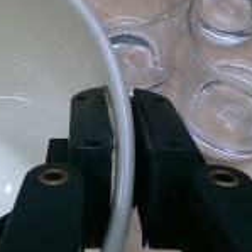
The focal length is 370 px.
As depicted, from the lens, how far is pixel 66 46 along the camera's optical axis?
129mm

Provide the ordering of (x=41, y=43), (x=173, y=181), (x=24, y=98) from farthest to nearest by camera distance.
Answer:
(x=24, y=98), (x=41, y=43), (x=173, y=181)

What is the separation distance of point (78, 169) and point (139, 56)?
13.3 cm

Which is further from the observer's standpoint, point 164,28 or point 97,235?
point 164,28

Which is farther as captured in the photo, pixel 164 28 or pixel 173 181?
pixel 164 28

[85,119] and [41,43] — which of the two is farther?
[41,43]

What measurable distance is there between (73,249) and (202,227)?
0.084 feet

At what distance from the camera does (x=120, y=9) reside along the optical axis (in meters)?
0.25

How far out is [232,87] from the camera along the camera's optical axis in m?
0.15

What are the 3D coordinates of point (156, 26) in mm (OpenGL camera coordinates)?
(14, 46, -171)

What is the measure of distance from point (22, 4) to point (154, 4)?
14.7 centimetres

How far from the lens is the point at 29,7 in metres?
0.13

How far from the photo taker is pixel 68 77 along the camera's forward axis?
0.14 m

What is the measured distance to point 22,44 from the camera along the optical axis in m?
0.15

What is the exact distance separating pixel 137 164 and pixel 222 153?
143 millimetres

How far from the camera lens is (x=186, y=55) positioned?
171mm

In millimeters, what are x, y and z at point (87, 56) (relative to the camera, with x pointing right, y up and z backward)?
(-12, 21, -112)

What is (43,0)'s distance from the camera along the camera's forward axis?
121 millimetres

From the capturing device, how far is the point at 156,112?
0.303 feet

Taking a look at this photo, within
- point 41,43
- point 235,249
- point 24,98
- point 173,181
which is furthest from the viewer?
point 24,98

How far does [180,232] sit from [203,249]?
1.1cm

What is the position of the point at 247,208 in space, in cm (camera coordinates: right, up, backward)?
(2.0, -1.4, -6.5)
